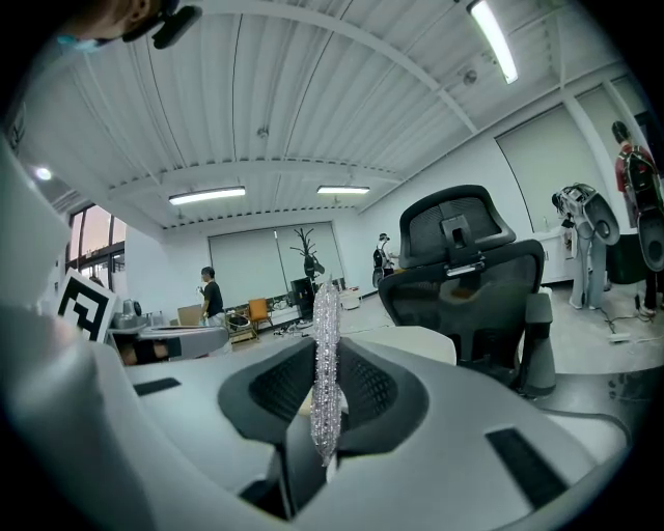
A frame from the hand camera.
(1) Is the gap between the camera and the scrubber seen at <325, 353> smaller than 0.16 meters? Write 1 for yes and 0 for no.
Solution: 1
(2) Is the gap between the camera and point <422, 251> smaller than 0.7 meters? Write 1 for yes and 0 for no.
Solution: 1
(3) Is the gap between the camera and the chair seen at <467, 270> smaller than 0.2 meters? Write 1 for yes and 0 for no.
Solution: 0
(4) Is the gap between the camera and point <371, 117> smaller than 3 meters? Write 1 for yes and 0 for no.
Solution: 1
